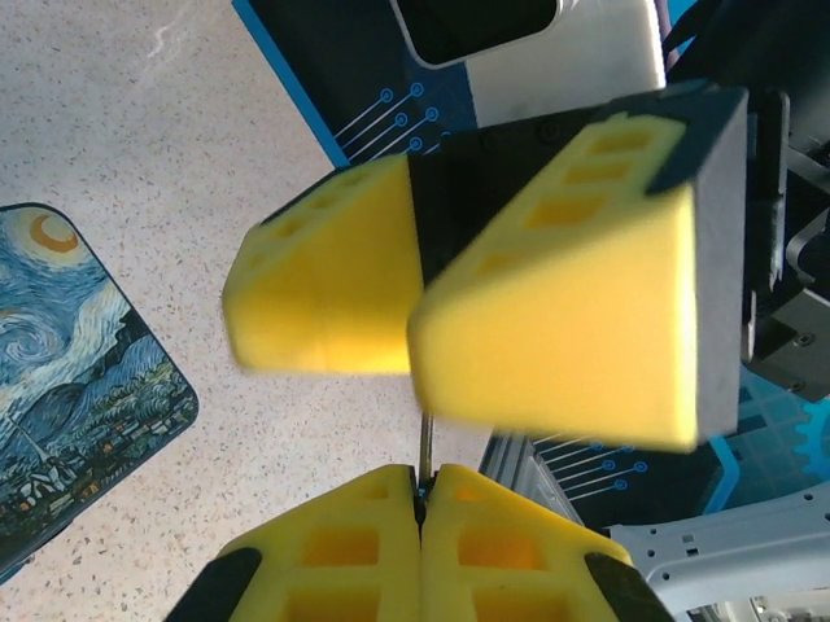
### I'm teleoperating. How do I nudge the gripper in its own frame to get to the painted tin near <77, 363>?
left 15.2 cm, then down 4.8 cm, then forward 11.5 cm

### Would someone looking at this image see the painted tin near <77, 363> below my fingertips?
no

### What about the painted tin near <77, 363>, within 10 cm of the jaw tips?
no

